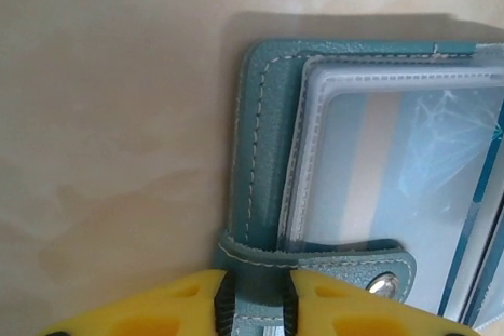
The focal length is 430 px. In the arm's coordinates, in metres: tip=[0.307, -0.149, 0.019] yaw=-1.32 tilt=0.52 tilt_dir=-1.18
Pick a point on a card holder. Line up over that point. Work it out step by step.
Card holder: at (267, 120)
Where the gripper would land: (257, 289)
Gap right in the picture ≈ 0.003 m
Gap up in the picture ≈ 0.039 m
Picture right, in the arm's axes = (cos(yaw), sin(yaw)) = (cos(-1.32), sin(-1.32)) = (0.248, -0.969)
Picture up, in the arm's axes = (-sin(yaw), cos(yaw)) = (0.969, 0.248)
Move = gap right × picture right + gap up × picture up = 0.003 × (0.248, -0.969) + 0.039 × (0.969, 0.248) = (0.039, 0.007) m
Target = tip + move = (0.307, -0.149) + (0.039, 0.007) = (0.346, -0.142) m
Length of the move = √(0.039² + 0.007²) = 0.040 m
Lined up to begin with (within 0.02 m)? 0.040 ≥ 0.02, so no
